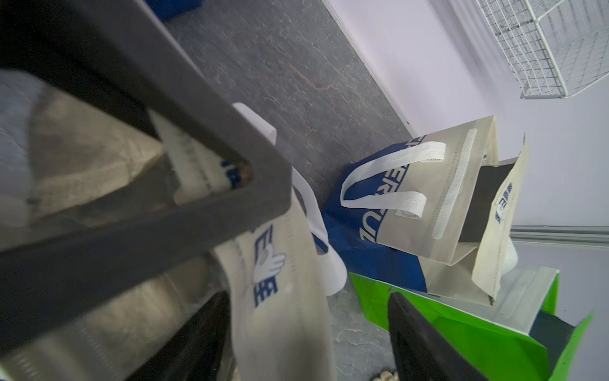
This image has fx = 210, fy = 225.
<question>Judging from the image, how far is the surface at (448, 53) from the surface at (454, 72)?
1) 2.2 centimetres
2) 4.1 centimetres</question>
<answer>2)</answer>
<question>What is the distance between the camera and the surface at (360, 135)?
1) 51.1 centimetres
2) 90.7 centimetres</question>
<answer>1)</answer>
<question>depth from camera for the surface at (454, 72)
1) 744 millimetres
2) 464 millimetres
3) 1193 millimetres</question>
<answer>2)</answer>
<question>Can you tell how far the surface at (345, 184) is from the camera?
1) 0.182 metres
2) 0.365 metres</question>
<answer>2)</answer>
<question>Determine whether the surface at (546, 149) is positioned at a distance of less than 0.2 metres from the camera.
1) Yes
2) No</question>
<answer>2)</answer>
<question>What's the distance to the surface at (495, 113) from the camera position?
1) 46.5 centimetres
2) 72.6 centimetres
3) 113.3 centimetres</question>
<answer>1)</answer>
